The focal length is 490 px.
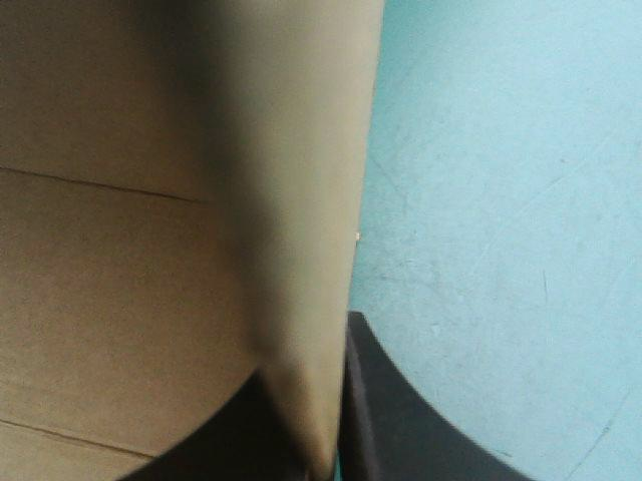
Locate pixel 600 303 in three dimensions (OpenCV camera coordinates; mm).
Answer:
(109, 33, 194)

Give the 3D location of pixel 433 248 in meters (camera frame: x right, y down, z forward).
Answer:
(0.047, 0.013, 0.204)

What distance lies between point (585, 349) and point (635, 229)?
0.180 feet

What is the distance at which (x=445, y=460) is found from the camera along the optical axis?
0.209ft

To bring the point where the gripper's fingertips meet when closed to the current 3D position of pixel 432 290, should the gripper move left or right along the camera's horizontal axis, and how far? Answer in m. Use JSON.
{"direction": "right", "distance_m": 0.044}

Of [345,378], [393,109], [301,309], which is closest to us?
[345,378]

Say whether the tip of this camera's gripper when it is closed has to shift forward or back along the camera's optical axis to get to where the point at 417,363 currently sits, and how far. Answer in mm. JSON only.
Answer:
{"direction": "forward", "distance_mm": 66}

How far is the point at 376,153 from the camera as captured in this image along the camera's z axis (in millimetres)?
220

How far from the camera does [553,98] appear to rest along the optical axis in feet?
0.74

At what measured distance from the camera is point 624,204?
0.679 feet

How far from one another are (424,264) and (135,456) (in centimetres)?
12.8

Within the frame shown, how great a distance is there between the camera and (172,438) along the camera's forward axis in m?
0.18

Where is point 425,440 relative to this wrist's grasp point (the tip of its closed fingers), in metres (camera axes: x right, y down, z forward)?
(0.013, -0.001, -0.053)

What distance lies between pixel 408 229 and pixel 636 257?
90 millimetres

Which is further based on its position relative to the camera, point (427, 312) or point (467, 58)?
point (467, 58)

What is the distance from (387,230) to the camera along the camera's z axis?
207 mm

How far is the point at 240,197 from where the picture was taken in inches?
7.97

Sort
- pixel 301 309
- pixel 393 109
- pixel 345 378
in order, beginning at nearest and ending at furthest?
pixel 345 378, pixel 301 309, pixel 393 109

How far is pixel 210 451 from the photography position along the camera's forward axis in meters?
0.07

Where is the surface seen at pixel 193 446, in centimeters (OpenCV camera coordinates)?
(-1.7, 3.0, 6.6)

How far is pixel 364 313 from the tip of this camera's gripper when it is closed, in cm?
7.5

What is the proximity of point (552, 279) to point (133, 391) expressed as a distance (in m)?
0.16

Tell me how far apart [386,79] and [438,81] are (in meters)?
0.02

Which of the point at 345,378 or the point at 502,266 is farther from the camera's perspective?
the point at 502,266

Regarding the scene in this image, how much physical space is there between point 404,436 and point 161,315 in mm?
138

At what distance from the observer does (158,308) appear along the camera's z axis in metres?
0.19
